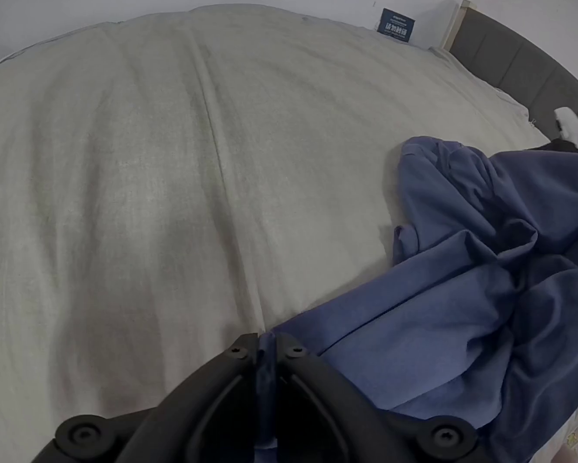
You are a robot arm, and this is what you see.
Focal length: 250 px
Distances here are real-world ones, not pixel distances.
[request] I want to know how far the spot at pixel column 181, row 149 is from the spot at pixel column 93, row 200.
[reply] about 2.8 inches
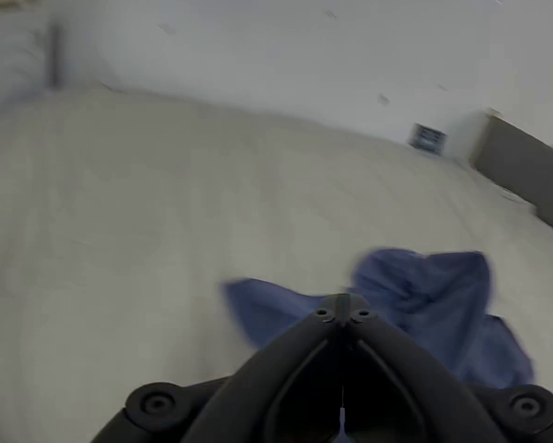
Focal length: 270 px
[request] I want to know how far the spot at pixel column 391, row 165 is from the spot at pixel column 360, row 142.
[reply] about 7.5 inches
